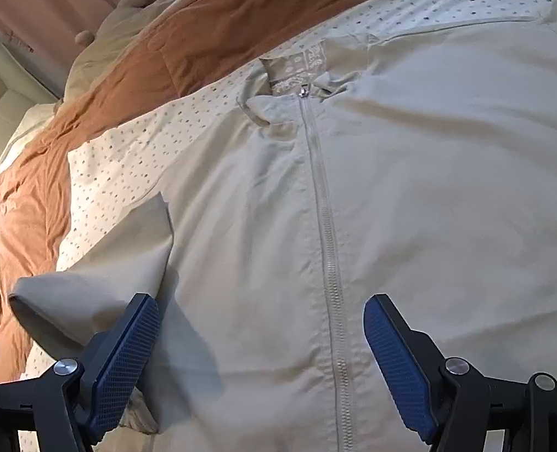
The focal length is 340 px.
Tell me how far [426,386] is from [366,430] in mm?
157

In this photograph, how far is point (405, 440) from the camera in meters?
0.177

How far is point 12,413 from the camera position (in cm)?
5.3

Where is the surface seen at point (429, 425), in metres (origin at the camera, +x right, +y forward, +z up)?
(0.036, 0.065, -0.047)

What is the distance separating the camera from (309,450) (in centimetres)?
20.2

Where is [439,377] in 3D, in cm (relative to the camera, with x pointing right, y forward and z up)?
(4.1, 7.4, -3.9)

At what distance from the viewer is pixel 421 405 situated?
7.2cm

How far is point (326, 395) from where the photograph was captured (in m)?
0.220

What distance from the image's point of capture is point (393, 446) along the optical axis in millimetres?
179

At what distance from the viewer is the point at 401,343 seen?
8.9cm

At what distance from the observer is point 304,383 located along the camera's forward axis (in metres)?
0.231

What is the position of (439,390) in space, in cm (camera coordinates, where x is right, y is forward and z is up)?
(4.0, 7.2, -4.1)

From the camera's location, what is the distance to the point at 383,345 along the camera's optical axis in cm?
10.1
